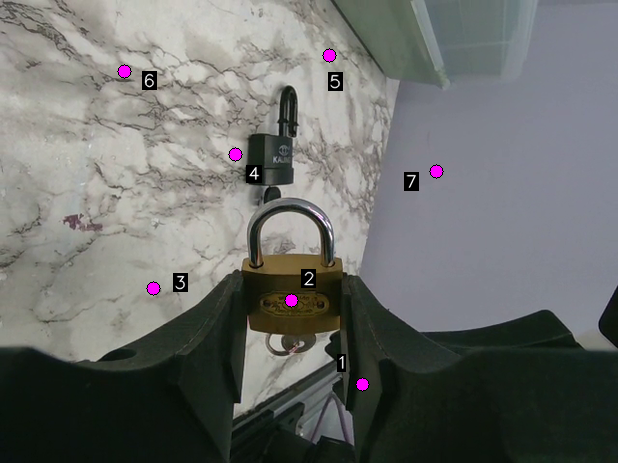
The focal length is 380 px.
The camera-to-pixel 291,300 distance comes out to 5.4 inches.
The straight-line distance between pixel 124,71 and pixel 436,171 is 24.6 inches.
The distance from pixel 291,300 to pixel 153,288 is 7.6 inches.
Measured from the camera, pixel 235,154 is 13.8 inches away.
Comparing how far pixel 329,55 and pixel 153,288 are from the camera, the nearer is pixel 153,288.
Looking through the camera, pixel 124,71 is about 9.3 inches away.
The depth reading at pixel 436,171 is 29.3 inches.
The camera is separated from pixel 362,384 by 3.2 inches.
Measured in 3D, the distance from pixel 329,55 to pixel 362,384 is 18.4 inches.
